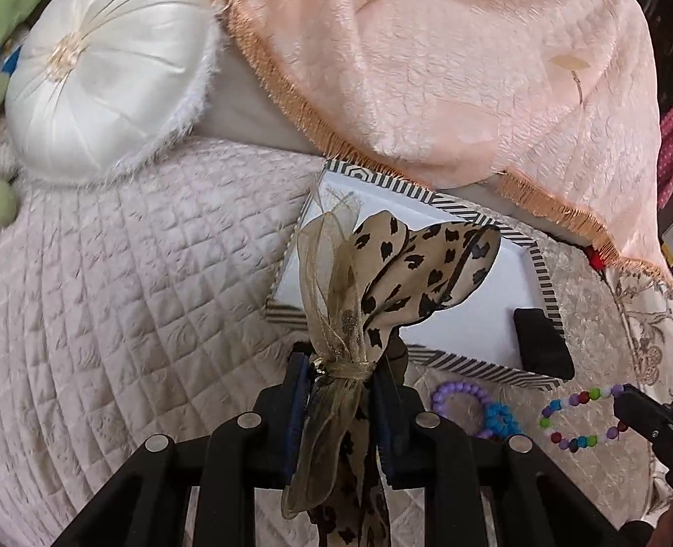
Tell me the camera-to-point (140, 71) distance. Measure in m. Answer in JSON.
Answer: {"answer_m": 0.247}
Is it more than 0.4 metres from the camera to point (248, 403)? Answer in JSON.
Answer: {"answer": false}
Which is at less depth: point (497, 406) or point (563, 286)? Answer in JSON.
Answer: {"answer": "point (497, 406)"}
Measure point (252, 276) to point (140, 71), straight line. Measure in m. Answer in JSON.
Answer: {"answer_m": 0.286}
